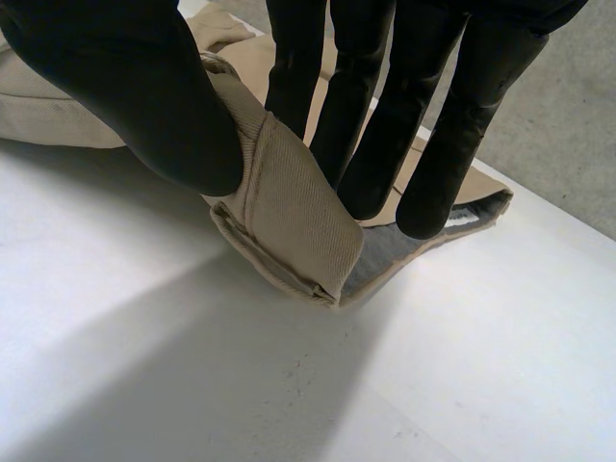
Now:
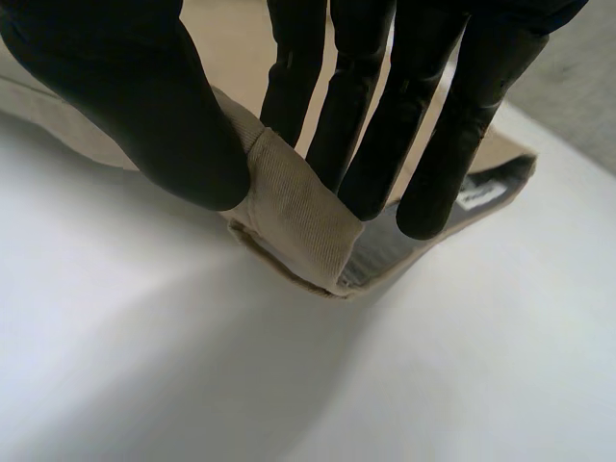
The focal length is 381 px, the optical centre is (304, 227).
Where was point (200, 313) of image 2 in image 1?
[137, 366]
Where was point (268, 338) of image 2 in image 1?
[232, 389]
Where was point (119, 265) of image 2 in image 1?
[16, 310]
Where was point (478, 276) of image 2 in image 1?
[459, 288]
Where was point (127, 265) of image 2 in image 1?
[28, 309]
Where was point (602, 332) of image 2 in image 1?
[585, 336]
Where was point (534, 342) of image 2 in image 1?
[528, 355]
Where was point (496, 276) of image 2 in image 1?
[475, 287]
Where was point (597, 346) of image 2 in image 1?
[585, 352]
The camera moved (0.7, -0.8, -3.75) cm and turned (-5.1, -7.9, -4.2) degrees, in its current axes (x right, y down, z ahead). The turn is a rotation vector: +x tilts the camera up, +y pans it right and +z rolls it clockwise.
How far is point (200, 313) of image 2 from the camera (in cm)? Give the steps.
Same point in image 1: (137, 366)
Lens distortion: small
With the camera's turn undone = (137, 366) rotated by (5.1, 7.9, 4.2) degrees = (192, 313)
Parallax in x = 192 - 200 = -8 px, too small to triangulate
Depth ≈ 17.7 cm
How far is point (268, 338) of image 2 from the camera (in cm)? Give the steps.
Same point in image 1: (232, 389)
Lens distortion: small
With the camera's turn undone = (232, 389) rotated by (5.1, 7.9, 4.2) degrees = (277, 344)
Parallax in x = 277 - 268 = 9 px, too small to triangulate
Depth ≈ 18.1 cm
